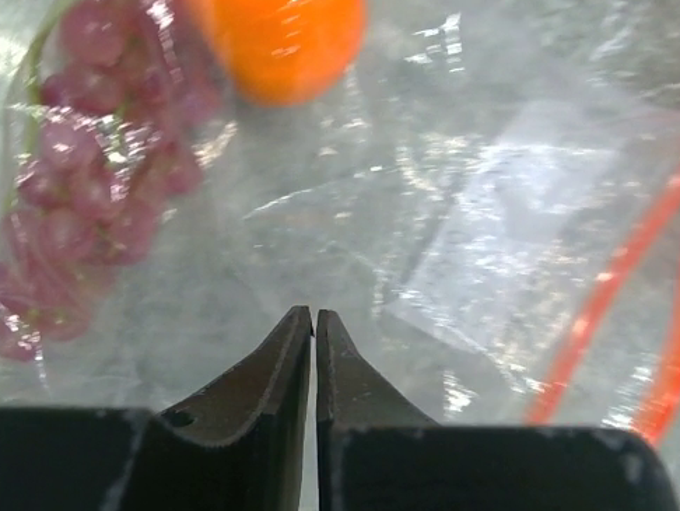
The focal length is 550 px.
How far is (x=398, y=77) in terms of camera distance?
270 mm

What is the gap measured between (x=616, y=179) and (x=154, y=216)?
0.300m

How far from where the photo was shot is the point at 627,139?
36.4 cm

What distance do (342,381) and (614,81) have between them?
1.105 ft

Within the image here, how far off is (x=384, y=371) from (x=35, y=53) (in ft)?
0.708

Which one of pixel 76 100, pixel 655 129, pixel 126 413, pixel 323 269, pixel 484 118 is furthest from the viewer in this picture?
pixel 655 129

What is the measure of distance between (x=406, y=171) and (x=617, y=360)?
0.239 meters

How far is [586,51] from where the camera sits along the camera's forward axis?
0.332 m

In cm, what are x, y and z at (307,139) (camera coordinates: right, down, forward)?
(-1.5, -5.3, 25.2)

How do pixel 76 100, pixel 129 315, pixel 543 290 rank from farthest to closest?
pixel 543 290 → pixel 129 315 → pixel 76 100

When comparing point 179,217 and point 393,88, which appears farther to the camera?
point 393,88

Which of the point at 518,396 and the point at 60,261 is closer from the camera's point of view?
the point at 60,261

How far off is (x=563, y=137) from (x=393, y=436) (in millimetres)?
340

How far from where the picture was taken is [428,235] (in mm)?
296

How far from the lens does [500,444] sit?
0.107 feet

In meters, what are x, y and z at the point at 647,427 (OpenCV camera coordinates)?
(0.246, 0.138, 0.435)

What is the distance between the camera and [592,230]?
362 millimetres

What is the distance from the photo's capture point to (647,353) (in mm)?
417

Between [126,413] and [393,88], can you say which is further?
[393,88]

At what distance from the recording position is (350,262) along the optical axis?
0.274m

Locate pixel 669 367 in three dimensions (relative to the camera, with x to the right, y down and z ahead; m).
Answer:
(0.264, 0.090, 0.436)

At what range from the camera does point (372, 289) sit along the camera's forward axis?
0.284m
